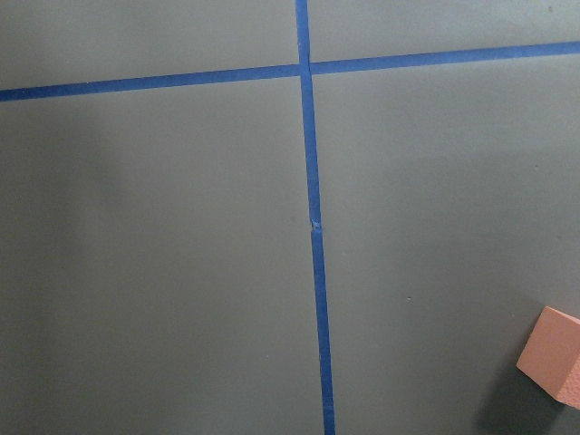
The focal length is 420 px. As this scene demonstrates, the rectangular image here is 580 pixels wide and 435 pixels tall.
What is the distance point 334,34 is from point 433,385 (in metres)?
0.317

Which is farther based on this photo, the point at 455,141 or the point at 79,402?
the point at 79,402

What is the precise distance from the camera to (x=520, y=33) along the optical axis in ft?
1.143

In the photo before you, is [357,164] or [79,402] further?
[79,402]

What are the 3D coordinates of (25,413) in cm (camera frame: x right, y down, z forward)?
(-24.8, 18.2, 39.3)

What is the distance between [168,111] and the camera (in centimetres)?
36.5

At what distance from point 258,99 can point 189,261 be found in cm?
15.4

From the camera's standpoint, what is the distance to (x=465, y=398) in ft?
1.230

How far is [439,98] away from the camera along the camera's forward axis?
0.355 metres

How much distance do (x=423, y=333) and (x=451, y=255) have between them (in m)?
0.074

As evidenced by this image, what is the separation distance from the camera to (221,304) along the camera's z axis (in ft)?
1.237

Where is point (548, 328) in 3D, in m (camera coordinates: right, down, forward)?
(0.216, 0.091, 0.352)

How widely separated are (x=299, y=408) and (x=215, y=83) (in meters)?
0.297

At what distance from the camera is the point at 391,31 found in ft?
1.156

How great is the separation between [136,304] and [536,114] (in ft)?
1.260

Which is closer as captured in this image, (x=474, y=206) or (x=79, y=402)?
(x=474, y=206)

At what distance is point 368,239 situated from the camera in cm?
36.7

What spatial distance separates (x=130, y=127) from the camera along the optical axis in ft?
1.206

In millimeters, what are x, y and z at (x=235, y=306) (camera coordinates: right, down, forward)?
(-49, 78, 377)

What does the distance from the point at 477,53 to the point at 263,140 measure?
193mm

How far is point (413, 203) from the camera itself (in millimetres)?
363
